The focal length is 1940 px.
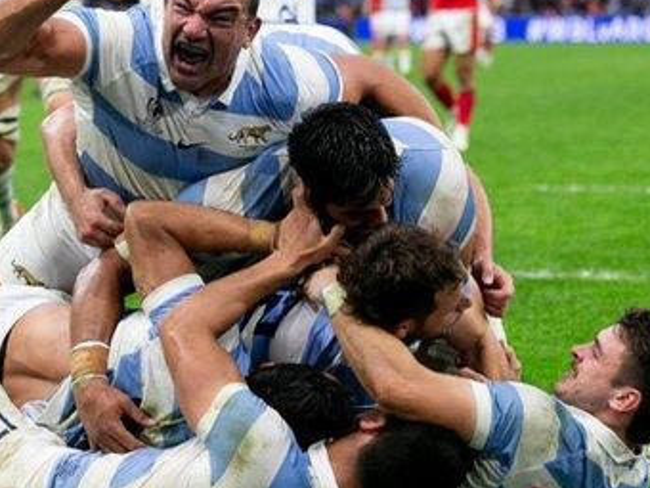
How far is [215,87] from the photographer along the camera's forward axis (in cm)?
575

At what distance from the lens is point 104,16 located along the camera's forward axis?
5760mm

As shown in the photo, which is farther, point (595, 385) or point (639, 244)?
point (639, 244)

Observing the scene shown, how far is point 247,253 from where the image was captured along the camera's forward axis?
18.3 ft

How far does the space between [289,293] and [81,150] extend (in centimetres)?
119

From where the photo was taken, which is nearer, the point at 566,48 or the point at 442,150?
the point at 442,150

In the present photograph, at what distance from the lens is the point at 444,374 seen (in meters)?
5.01

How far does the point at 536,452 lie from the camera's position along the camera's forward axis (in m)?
4.89

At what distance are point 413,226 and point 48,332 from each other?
1.38 meters

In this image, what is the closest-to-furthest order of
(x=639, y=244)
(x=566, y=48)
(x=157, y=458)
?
(x=157, y=458)
(x=639, y=244)
(x=566, y=48)

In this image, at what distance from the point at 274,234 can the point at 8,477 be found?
1.05 meters

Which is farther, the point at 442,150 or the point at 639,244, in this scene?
the point at 639,244

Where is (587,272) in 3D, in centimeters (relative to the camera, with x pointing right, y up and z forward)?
(142, -15, 1056)

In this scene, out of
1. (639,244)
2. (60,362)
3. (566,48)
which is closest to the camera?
(60,362)

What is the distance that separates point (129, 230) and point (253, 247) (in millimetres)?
356

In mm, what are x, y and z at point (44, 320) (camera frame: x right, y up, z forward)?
(-861, -235, 5944)

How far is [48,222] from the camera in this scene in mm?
6788

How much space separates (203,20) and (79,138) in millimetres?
952

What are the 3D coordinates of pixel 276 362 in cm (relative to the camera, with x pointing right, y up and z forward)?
(-13, -32, 532)

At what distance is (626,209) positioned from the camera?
13309 millimetres

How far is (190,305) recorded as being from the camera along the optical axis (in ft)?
16.6

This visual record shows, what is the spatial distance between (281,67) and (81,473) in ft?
4.98

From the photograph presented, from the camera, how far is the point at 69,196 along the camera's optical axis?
620cm
